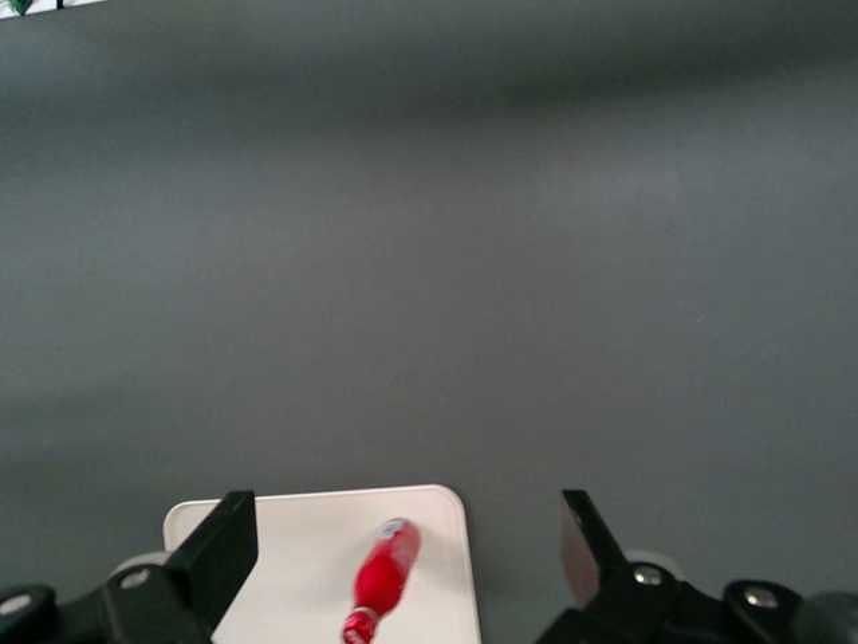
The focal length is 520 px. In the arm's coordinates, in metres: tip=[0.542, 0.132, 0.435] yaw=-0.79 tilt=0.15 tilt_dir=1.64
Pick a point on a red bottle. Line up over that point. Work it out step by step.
Red bottle: at (382, 576)
Going straight down, the gripper lands at: (473, 356)
Error right in the image: about -0.085 m
Error up in the image: about -0.196 m
Image right, in the arm's axes = (cos(yaw), sin(yaw)) = (cos(-0.79), sin(-0.79)) = (0.704, -0.710)
Image up, in the arm's axes = (-sin(yaw), cos(yaw)) = (0.710, 0.704)
Move = error right * image right + error up * image up = -0.085 * (0.704, -0.710) + (-0.196) * (0.710, 0.704) = (-0.199, -0.078) m
Goal = tip + move = (0.542, 0.132) + (-0.199, -0.078) = (0.343, 0.054) m
Length of the move = sqrt((-0.199)^2 + (-0.078)^2) = 0.214 m
Lined up to begin with (within 0.02 m)? 0.214 >= 0.02, so no
